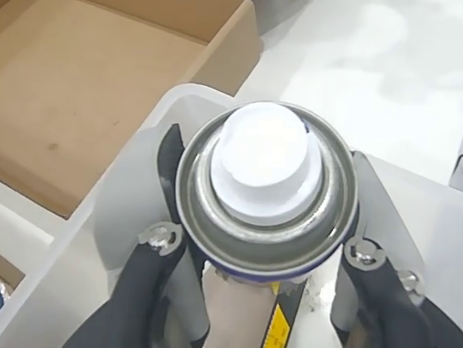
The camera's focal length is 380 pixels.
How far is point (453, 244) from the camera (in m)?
0.182
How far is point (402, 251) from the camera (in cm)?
10.0
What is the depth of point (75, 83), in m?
0.362
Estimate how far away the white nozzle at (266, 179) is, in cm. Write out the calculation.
True span ≈ 3.1 cm
Opposite edges: (266, 102), (266, 226)
Span in pixels = 226 - 102 = 124 px
Distance = focal length × true span / span in pixels = 380 × 3.1 / 124 = 9.5 cm
